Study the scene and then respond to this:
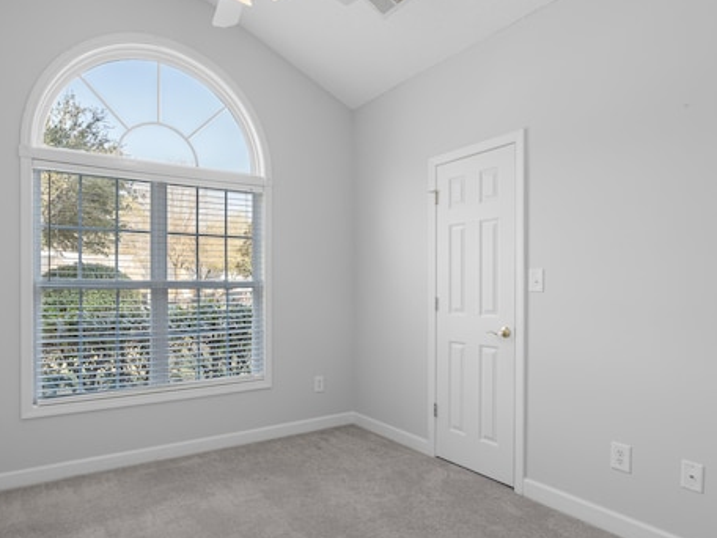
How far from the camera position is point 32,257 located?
2.78 metres

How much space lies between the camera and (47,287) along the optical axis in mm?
2848

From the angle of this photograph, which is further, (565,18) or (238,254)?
(238,254)

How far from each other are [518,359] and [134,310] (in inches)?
95.6

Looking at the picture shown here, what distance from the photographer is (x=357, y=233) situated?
13.7 feet

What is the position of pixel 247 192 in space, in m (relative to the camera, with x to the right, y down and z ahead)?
(-0.85, -0.57, 3.67)

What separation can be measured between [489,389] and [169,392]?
211cm

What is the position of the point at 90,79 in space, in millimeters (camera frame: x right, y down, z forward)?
(-1743, -1227, 3082)

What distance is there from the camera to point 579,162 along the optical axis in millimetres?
2675

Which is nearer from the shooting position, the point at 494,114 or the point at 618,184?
the point at 618,184

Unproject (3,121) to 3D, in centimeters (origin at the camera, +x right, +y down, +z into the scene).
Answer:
(-206, -85, 270)

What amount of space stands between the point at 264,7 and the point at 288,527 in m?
3.23

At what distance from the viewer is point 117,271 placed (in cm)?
310

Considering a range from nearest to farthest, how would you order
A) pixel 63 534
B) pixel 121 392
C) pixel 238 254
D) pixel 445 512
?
1. pixel 63 534
2. pixel 445 512
3. pixel 121 392
4. pixel 238 254

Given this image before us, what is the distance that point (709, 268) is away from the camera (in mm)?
2208

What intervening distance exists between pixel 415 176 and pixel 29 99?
8.28 ft

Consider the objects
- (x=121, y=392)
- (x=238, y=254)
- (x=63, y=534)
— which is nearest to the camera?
(x=63, y=534)

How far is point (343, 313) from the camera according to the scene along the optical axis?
4.12 m

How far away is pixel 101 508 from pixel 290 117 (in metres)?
2.96

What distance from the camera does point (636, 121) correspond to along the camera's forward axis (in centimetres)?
247

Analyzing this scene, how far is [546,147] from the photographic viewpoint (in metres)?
2.82

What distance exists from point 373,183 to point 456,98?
95 cm
